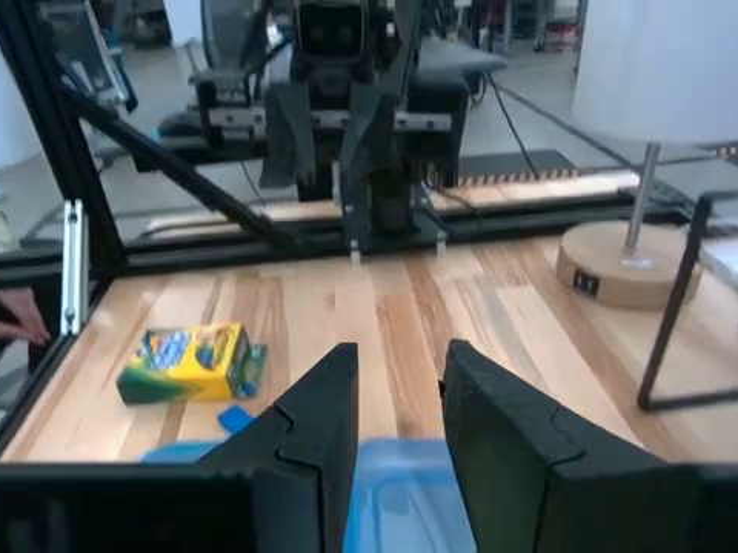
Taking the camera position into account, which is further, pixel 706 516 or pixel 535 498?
pixel 535 498

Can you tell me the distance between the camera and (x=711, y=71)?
392 mm

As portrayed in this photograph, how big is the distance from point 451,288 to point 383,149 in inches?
9.66

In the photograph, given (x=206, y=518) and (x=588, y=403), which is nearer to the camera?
(x=206, y=518)

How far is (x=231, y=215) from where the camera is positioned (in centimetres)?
60.6

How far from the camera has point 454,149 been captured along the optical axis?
1.254 feet

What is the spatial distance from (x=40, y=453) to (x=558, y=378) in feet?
1.432

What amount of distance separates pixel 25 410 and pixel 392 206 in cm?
44.3

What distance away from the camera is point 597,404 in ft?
1.331

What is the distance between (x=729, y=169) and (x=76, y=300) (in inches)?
140.32

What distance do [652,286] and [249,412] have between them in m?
0.404

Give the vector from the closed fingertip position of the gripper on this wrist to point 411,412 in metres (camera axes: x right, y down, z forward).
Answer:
(0.028, 0.093, 0.301)

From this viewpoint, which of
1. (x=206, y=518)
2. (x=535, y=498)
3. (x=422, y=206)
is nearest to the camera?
(x=206, y=518)

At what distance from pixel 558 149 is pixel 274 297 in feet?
10.772

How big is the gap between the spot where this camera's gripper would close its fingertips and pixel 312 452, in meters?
0.051

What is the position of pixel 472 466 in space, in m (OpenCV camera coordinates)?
(0.017, 0.032, 0.083)

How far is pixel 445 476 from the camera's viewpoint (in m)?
0.353

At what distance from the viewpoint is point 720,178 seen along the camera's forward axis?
290.9 cm

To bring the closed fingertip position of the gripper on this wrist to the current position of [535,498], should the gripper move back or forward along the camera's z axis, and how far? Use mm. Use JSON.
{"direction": "back", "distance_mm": 48}

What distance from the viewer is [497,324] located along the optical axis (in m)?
0.503

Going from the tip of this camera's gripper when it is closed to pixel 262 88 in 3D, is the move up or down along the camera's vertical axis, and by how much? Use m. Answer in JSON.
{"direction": "up", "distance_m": 0.155}

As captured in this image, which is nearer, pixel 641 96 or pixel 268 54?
pixel 268 54

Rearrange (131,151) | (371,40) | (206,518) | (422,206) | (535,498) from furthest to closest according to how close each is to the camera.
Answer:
(422,206) → (131,151) → (371,40) → (535,498) → (206,518)

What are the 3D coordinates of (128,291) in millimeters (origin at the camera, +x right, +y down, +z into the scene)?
(-298, 18, 599)

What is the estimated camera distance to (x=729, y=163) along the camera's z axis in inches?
121.69

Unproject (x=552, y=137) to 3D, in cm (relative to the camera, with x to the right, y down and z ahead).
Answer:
(132.3, -100.7, 363.9)

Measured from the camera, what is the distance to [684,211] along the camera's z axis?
2.144 feet
